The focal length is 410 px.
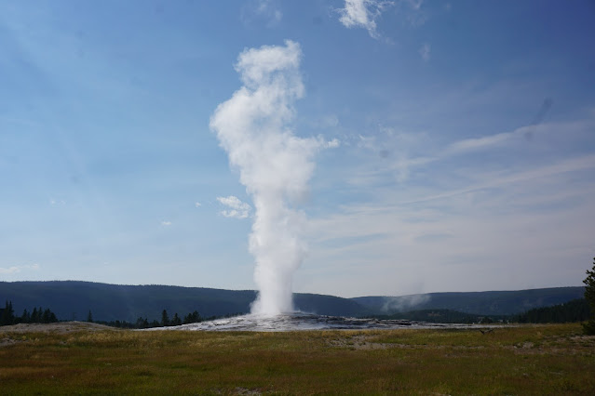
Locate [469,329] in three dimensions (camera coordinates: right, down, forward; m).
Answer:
(32.65, 24.97, 77.50)

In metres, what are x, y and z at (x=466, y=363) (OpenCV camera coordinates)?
(12.37, 12.13, 30.02)

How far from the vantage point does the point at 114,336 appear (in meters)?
62.4

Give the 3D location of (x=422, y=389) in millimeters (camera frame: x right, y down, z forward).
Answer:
(6294, 9700, 20625)

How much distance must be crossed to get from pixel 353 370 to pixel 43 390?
18.3 metres

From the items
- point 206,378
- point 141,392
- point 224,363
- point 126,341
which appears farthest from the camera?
point 126,341

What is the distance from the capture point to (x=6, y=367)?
30688mm

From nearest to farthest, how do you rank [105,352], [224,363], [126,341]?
[224,363] < [105,352] < [126,341]

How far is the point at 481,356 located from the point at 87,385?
29.2 metres

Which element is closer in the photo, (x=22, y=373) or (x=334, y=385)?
(x=334, y=385)

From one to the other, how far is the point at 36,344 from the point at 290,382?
4261cm

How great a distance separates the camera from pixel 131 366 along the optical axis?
31.3m

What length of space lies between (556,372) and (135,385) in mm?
25116

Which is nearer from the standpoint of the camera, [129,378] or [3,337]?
[129,378]

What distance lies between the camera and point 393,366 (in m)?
28.9

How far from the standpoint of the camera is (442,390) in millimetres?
20625

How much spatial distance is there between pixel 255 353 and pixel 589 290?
115 ft

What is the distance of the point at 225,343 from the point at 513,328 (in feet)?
160

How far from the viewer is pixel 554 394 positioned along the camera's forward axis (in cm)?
1878

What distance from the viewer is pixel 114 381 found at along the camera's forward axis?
24.4 meters

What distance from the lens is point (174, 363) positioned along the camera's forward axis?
33.2 meters

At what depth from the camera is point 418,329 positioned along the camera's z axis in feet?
247

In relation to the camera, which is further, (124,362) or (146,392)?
(124,362)
